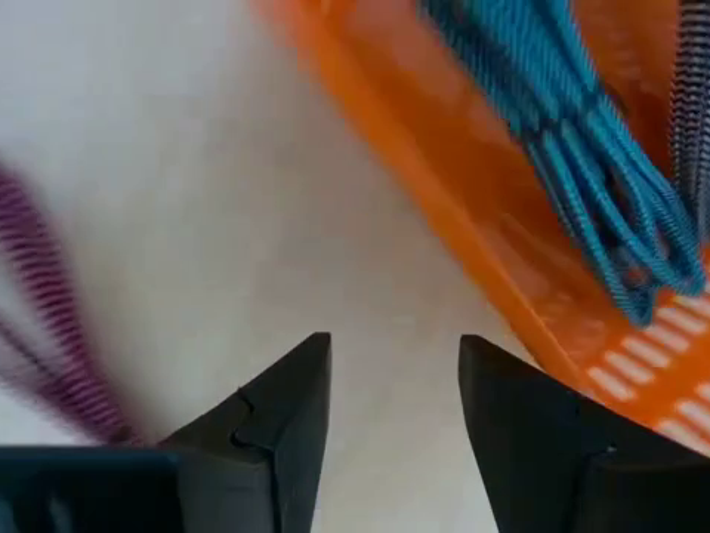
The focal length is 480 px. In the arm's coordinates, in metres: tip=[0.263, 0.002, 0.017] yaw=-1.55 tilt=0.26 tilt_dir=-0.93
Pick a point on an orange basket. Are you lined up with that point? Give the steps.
Orange basket: pixel (360, 42)
Going straight down, the gripper lands at: (363, 318)
Offset right in the picture ≈ -0.003 m
Offset up in the picture ≈ 0.072 m
Picture right, in the arm's axes = (cos(yaw), sin(yaw)) = (cos(-1.55), sin(-1.55)) = (0.021, -1.000)
Picture up, in the arm's axes = (-sin(yaw), cos(yaw)) = (1.000, 0.021)
Move = offset right × picture right + offset up × picture up = -0.003 × (0.021, -1.000) + 0.072 × (1.000, 0.021) = (0.072, 0.005) m
Goal = tip + move = (0.263, 0.002) + (0.072, 0.005) = (0.335, 0.007) m
Distance to move = √(0.072² + 0.005²) = 0.072 m
Lined up (within 0.02 m)? 0.072 ≥ 0.02, so no
